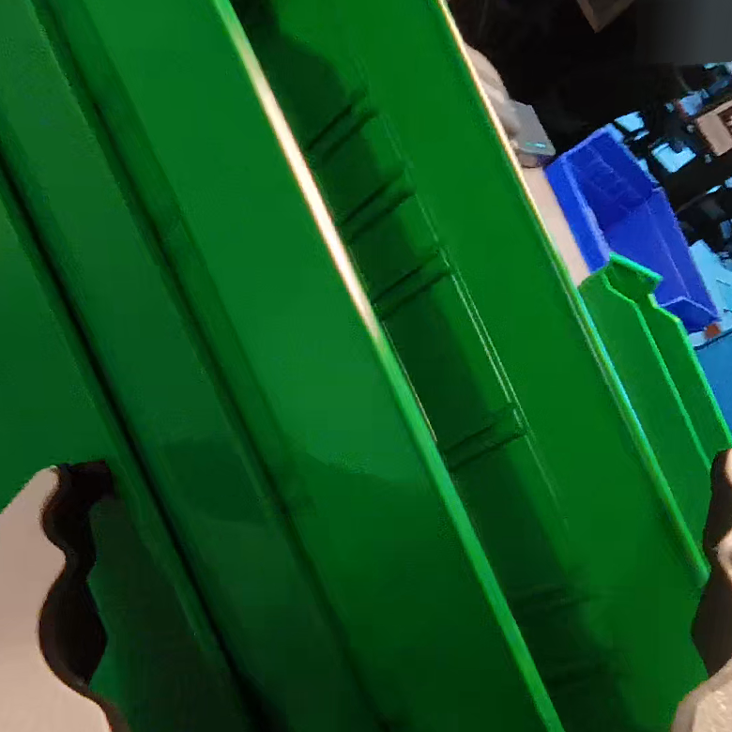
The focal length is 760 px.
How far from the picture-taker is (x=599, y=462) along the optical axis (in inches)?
7.28

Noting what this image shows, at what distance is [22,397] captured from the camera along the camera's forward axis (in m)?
0.155

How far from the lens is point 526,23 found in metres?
2.320

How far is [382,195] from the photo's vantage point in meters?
0.220

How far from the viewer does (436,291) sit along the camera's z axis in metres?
0.212

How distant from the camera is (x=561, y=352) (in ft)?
0.631

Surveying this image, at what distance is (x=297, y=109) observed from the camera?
23.5 cm

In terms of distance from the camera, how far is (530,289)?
0.651 feet
